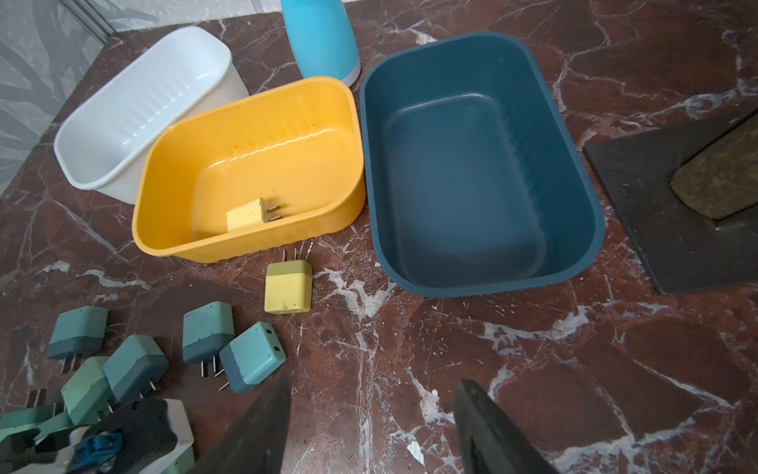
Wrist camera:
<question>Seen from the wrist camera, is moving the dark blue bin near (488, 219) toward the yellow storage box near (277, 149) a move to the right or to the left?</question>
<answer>left</answer>
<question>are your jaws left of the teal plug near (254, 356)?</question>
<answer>no</answer>
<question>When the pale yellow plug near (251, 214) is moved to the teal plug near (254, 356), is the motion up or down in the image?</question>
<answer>down</answer>
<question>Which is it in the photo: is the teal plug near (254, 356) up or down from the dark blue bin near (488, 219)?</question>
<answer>down</answer>
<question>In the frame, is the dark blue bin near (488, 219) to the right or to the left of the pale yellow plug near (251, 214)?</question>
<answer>right</answer>
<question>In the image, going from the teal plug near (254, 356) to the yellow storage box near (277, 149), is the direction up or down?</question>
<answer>up</answer>
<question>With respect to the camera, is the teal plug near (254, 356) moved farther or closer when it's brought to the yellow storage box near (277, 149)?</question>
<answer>farther</answer>
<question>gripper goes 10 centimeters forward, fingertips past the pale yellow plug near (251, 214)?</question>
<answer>no</answer>
